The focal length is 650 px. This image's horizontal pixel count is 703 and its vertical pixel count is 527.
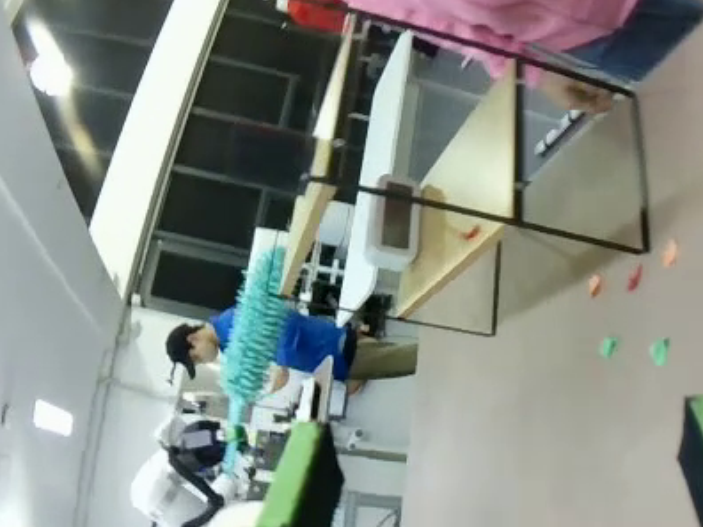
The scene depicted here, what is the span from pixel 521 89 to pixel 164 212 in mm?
4761

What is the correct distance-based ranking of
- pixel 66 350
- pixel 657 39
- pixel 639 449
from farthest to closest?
pixel 66 350, pixel 657 39, pixel 639 449

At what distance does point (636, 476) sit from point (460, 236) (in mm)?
309

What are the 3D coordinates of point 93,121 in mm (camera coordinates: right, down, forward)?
(-2144, -1141, 4974)

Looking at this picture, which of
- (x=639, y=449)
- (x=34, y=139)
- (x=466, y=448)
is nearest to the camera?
(x=639, y=449)

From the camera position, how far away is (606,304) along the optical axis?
0.677m

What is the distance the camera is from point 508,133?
24.68 inches

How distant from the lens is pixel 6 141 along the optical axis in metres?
2.656

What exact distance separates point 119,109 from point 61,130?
530 millimetres

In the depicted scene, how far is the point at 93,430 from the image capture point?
4567mm

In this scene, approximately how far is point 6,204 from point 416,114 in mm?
1996

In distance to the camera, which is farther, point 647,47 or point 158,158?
point 158,158

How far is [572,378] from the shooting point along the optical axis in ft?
2.347

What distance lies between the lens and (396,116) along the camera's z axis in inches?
86.58

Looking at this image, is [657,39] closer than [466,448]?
Yes

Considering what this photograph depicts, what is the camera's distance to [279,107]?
17.327 ft

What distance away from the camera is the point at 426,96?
2.273 meters

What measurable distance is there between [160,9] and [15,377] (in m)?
3.399

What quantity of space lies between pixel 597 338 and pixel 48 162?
10.552 feet

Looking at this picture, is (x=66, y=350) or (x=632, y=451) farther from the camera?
(x=66, y=350)

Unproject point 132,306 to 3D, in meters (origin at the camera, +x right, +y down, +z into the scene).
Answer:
(-1.734, 0.339, 4.918)

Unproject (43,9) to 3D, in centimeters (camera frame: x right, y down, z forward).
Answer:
(-278.2, -219.5, 501.2)

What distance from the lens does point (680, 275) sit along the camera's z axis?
0.544m
